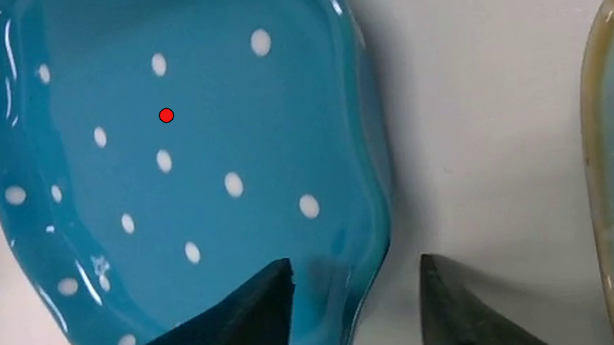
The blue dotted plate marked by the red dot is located 3.4 inches from the end effector's fingertips.
